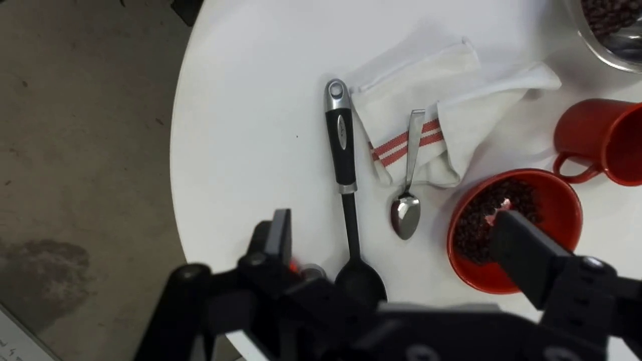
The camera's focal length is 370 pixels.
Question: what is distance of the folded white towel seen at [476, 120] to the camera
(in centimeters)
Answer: 39.3 centimeters

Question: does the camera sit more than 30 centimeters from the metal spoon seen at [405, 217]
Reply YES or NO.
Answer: YES

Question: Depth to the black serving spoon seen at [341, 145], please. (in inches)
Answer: 16.4 inches

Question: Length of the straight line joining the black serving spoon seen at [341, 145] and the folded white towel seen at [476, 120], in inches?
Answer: 5.8 inches

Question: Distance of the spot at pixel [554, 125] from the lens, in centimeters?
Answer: 44.5 centimeters

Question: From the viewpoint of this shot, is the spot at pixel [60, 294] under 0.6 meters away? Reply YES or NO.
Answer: NO

